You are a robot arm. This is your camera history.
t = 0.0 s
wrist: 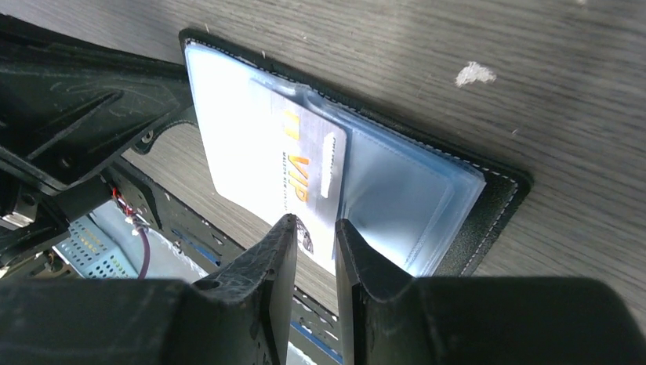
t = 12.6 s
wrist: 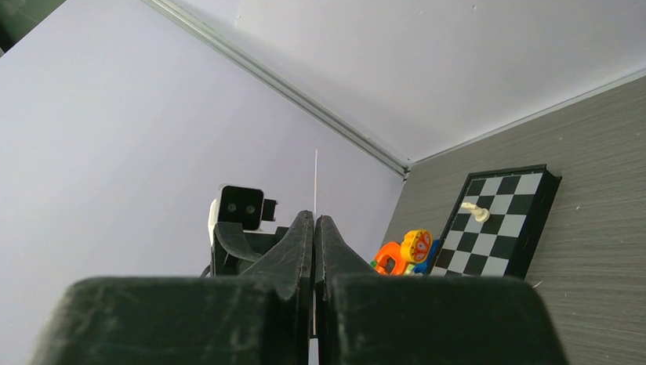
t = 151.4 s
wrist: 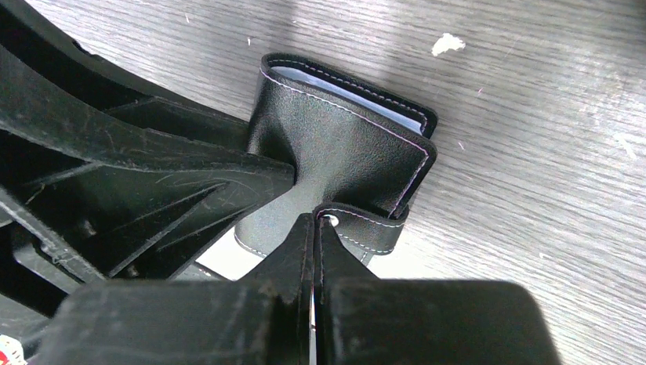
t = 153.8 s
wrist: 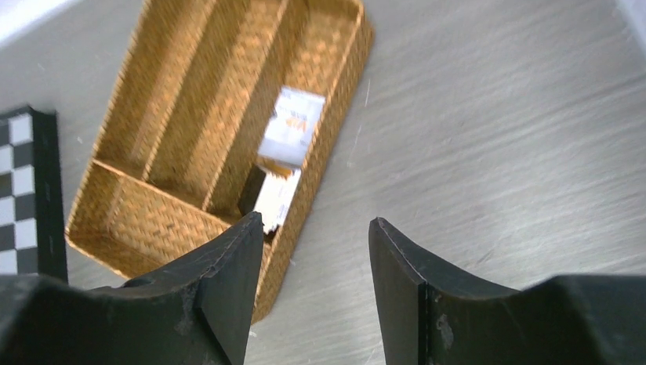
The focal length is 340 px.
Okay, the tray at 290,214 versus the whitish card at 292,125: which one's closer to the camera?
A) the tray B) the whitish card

A

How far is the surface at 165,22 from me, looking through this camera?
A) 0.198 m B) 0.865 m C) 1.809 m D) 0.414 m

D

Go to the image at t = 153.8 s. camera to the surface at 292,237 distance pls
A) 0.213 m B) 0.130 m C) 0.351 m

C

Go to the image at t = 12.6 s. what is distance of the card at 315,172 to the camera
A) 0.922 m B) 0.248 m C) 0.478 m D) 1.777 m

A

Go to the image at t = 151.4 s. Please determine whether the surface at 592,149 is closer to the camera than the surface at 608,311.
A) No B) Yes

B

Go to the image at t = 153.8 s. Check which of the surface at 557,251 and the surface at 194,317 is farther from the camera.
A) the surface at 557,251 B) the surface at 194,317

A

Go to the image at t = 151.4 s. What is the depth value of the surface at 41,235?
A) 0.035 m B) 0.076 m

B

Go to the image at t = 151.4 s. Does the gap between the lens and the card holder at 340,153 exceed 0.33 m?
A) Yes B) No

B

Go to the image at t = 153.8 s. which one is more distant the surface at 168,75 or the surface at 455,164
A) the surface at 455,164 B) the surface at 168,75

B

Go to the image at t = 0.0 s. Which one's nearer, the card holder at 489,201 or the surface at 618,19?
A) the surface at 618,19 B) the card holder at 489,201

A

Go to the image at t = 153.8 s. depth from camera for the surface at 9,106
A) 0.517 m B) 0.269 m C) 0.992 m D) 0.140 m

A

